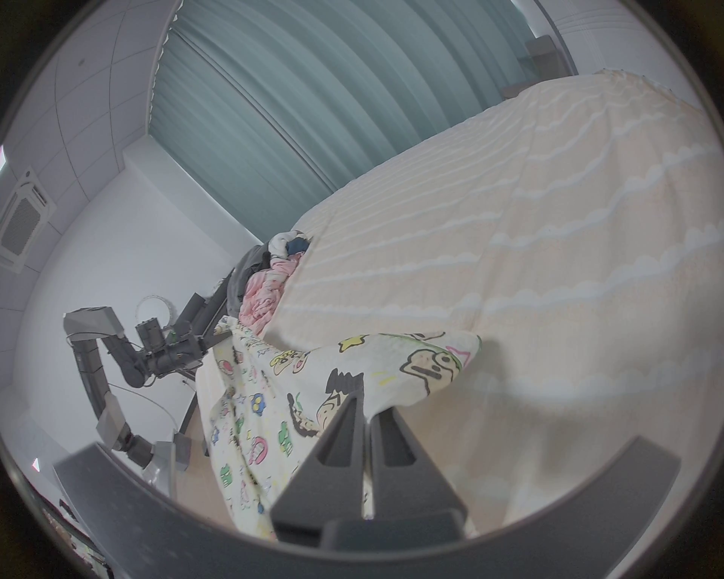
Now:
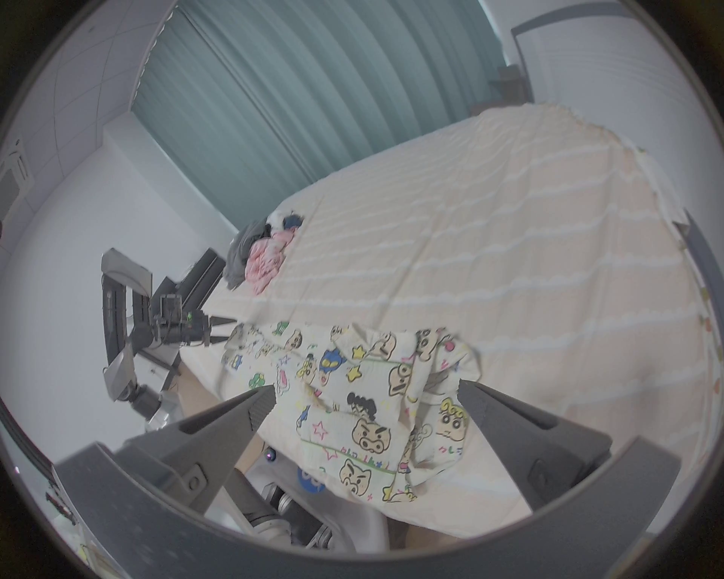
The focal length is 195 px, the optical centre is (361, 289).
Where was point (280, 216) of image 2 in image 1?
[282, 241]
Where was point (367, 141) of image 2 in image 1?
[389, 143]
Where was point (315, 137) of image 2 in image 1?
[330, 144]
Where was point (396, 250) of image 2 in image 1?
[412, 327]
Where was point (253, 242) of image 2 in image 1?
[250, 275]
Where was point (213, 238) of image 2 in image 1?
[240, 253]
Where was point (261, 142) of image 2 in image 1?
[277, 154]
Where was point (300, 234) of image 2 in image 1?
[303, 262]
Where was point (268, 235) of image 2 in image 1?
[267, 266]
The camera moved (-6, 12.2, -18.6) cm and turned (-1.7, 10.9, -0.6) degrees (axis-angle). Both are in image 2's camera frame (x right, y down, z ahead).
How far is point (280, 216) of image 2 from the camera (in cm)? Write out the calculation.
In image 1: (282, 241)
Lens distortion: too large to triangulate
Estimated depth ≈ 81.2 cm
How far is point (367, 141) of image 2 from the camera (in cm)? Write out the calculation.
In image 1: (389, 143)
Lens distortion: too large to triangulate
Estimated depth ≈ 126.5 cm
